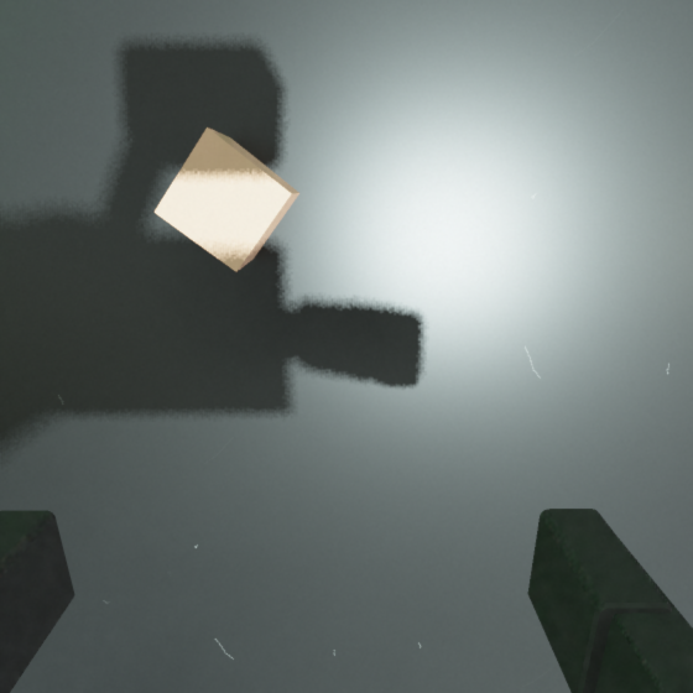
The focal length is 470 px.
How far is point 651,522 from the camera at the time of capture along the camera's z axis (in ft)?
0.66

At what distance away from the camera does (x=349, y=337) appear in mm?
172

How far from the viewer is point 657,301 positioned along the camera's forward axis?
6.64 inches

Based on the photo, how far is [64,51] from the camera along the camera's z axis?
0.14 meters

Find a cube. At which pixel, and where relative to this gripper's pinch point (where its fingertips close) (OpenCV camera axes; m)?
[225, 199], offset (-0.024, -0.081, 0.039)

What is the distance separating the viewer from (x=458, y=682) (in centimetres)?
22.9

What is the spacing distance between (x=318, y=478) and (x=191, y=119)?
0.14 metres

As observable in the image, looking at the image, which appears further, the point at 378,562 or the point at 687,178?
the point at 378,562

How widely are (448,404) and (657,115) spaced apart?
0.12 meters

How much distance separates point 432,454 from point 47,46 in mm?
189

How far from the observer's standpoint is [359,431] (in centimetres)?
18.4

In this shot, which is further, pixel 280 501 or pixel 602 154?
pixel 280 501

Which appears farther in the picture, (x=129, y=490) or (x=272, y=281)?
(x=129, y=490)

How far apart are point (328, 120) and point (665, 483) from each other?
193mm

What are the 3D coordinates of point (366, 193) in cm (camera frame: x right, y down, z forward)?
(0.7, -5.1, 15.6)

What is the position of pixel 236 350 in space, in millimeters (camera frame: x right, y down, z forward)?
(-41, 2, 173)

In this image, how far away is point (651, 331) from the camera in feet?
0.56

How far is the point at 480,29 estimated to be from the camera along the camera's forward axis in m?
0.14
